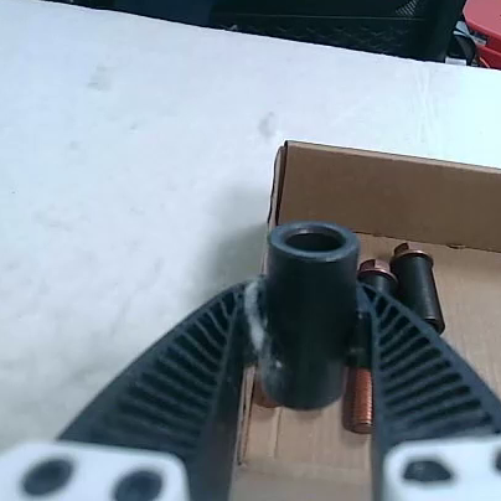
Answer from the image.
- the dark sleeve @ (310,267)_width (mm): 25
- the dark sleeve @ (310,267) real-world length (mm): 41
